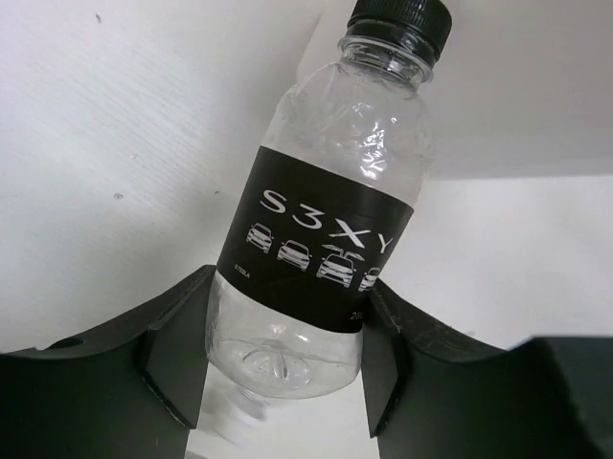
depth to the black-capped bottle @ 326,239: 4 inches.
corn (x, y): Not in frame.
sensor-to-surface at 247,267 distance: 4 inches.
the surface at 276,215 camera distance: 4 inches.
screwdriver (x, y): Not found.
